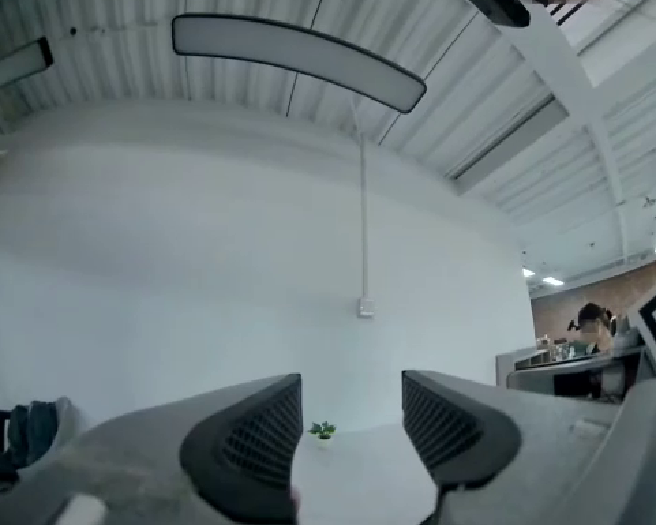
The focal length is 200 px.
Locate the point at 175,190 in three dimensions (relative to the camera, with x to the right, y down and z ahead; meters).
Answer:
(-0.764, -0.360, 0.880)

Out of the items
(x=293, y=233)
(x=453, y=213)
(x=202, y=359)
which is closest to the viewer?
(x=202, y=359)

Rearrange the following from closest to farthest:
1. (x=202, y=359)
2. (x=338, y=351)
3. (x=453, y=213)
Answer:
(x=202, y=359) → (x=338, y=351) → (x=453, y=213)

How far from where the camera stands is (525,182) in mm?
1476

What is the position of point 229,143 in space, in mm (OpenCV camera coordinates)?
(-581, -690, 1058)

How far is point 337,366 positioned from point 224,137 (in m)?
1.394

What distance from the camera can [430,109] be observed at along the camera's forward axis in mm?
1104

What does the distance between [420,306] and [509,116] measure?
1.518 metres

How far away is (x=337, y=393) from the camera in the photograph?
2.649 ft

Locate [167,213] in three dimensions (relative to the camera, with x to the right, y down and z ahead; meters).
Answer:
(-0.762, -0.233, 0.836)

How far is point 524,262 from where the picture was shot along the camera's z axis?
3.352 metres

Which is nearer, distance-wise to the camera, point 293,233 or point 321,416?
point 321,416

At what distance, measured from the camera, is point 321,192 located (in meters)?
1.130

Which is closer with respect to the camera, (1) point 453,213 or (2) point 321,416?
(2) point 321,416

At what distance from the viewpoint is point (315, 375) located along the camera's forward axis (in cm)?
81.0

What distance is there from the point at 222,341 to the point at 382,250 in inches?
35.88

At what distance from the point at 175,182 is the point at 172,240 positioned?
1.083 ft

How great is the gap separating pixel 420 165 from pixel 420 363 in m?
1.547

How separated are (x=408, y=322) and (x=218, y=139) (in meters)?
1.508

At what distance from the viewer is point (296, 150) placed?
46.59 inches

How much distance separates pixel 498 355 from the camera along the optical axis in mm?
1157

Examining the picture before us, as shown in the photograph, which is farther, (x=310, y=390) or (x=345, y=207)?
(x=345, y=207)

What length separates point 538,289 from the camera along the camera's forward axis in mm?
4313
